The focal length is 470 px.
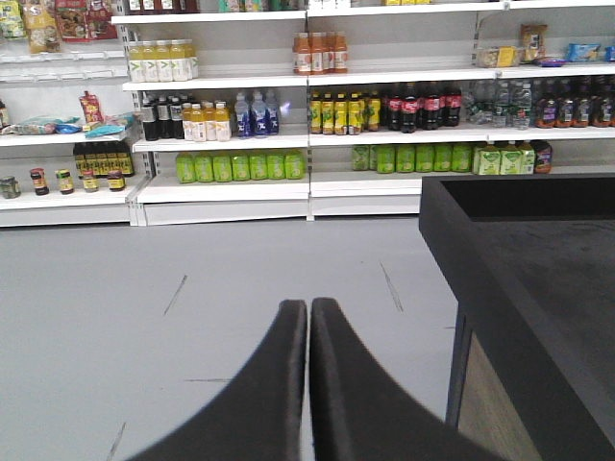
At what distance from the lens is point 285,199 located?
2420 millimetres

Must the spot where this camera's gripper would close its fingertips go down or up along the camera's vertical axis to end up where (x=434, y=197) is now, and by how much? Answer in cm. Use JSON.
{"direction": "up", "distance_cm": 6.0}

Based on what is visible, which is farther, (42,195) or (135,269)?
(42,195)

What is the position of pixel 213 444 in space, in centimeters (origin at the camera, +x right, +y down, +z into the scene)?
(-1.2, 2.9, 6.1)

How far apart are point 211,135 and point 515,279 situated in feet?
6.718

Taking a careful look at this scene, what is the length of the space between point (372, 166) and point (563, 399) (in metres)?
2.341

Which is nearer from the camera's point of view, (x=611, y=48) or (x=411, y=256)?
(x=411, y=256)

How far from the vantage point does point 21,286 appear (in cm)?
197.1

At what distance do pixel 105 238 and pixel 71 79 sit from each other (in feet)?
2.977

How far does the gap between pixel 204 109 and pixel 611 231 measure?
1.953 metres

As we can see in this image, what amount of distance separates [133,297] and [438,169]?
1.666 metres

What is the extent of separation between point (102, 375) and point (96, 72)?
5.642 ft

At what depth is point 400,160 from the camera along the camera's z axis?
8.476ft

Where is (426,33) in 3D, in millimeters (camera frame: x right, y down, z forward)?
(622, -949, 2472)

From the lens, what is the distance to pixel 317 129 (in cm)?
246.3

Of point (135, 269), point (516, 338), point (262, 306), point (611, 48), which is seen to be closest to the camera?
point (516, 338)

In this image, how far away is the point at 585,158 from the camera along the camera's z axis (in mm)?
2721

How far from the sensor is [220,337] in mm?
1615

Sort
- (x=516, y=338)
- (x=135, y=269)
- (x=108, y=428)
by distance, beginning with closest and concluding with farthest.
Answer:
(x=516, y=338) < (x=108, y=428) < (x=135, y=269)

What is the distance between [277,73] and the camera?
2.542 metres

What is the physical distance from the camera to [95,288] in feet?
6.358

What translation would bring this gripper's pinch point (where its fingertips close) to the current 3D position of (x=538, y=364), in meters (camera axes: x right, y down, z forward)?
(0.206, 0.101, 0.304)

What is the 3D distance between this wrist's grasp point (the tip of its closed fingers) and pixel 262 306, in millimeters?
1689

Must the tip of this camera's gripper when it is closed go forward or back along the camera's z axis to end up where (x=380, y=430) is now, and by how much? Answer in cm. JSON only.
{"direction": "back", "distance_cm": 5.5}

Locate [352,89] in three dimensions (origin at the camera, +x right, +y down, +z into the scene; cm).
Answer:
(24.4, -66.8, 251.0)

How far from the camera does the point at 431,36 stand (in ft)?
8.135
